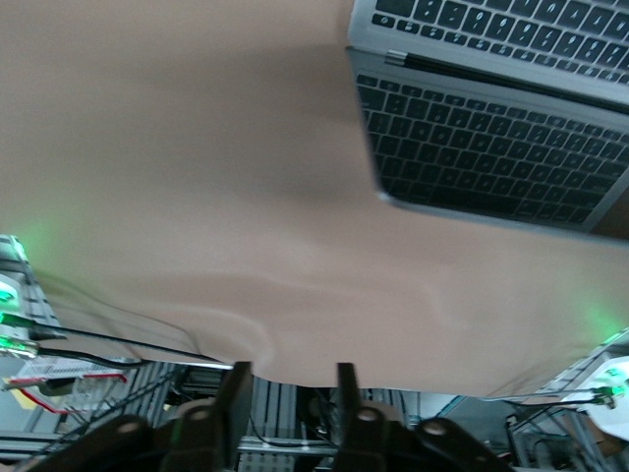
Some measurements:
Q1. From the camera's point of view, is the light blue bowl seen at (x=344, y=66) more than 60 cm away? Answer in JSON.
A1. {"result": null}

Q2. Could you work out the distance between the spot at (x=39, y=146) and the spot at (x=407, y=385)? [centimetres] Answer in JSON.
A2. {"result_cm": 63.3}

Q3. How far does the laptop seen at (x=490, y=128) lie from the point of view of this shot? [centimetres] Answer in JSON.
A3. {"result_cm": 33.5}

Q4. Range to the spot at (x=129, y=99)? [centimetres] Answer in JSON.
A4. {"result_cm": 31.7}

